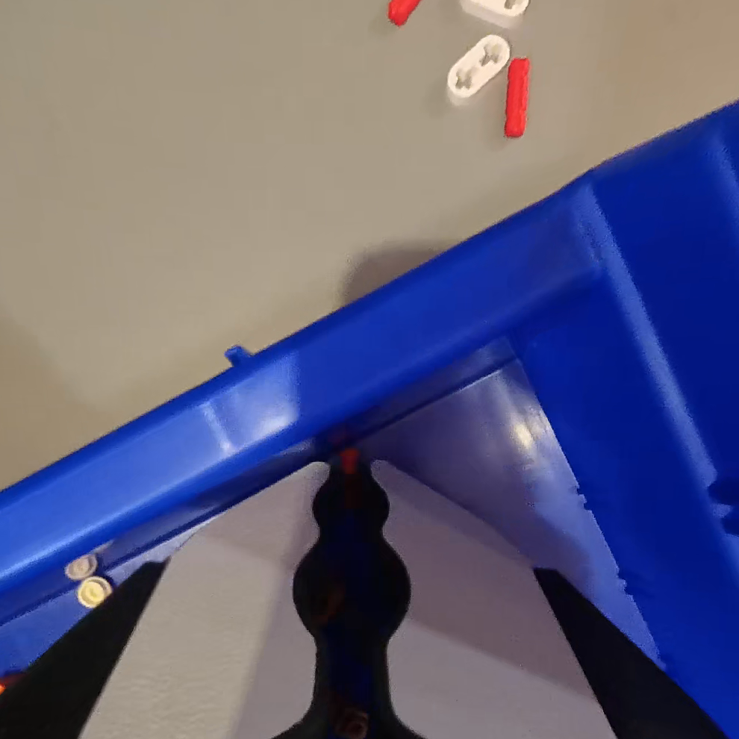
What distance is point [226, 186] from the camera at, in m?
0.16 m
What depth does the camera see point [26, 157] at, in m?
0.16 m
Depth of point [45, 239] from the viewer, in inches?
6 in
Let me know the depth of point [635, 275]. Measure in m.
0.10 m
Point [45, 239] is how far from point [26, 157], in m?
0.02 m
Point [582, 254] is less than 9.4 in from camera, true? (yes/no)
yes
